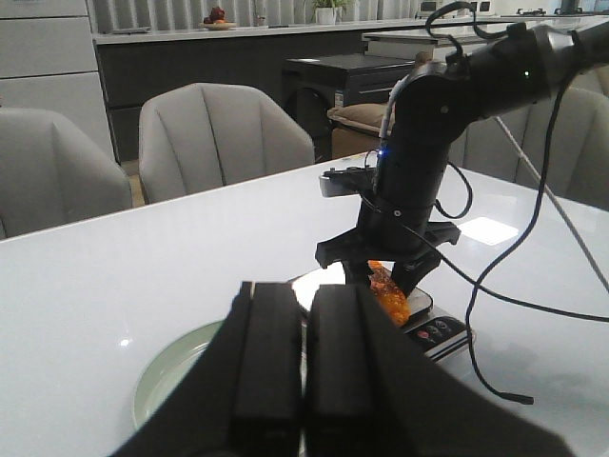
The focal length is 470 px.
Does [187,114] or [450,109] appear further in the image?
[187,114]

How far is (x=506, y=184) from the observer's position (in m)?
0.970

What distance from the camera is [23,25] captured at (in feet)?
8.839

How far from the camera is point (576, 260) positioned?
2.246 feet

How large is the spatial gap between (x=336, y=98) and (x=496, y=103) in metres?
1.862

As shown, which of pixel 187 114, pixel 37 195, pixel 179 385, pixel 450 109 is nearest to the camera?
pixel 179 385

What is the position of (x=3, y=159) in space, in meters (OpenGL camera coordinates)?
(-0.649, 0.103, -1.012)

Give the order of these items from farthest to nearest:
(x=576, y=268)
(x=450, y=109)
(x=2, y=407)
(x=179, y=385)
(x=576, y=268), (x=2, y=407), (x=450, y=109), (x=179, y=385)

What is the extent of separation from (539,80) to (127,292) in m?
0.545

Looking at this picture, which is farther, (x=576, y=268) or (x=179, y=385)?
(x=576, y=268)

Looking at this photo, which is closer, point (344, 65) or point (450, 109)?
point (450, 109)

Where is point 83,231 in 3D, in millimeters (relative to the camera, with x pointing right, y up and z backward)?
(-383, -42, -810)

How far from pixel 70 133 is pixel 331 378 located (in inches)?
44.42

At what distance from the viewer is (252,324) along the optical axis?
96mm

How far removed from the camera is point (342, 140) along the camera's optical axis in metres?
2.051

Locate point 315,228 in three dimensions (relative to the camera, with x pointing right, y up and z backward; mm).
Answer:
(17, -37, -798)

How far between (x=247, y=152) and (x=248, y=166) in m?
0.037

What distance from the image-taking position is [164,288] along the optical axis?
2.101ft

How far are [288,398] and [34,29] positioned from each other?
325.6cm

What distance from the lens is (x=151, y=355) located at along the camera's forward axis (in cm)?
51.6

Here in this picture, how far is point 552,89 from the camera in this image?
1.137 ft

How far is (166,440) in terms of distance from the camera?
6.5cm

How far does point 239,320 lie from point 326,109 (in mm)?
2197
